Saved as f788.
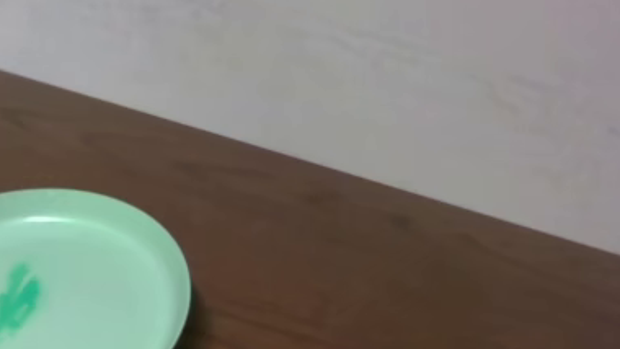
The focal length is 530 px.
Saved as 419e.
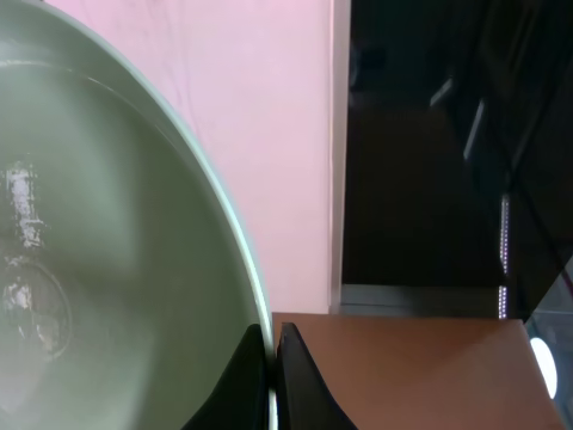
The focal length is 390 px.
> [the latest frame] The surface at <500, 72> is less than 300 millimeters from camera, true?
no
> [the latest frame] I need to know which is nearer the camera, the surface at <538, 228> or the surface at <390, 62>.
The surface at <390, 62> is nearer the lens.
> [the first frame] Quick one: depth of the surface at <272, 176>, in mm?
The depth is 558 millimeters.
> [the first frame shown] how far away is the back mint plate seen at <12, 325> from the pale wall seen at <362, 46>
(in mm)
Around 426 millimeters.
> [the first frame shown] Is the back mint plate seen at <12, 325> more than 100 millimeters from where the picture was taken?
yes
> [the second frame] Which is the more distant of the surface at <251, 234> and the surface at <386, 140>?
Farther: the surface at <251, 234>
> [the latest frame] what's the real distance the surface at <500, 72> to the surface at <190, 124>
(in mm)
The distance is about 436 millimeters.
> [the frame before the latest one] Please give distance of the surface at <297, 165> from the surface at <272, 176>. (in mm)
That's roughly 53 millimeters.
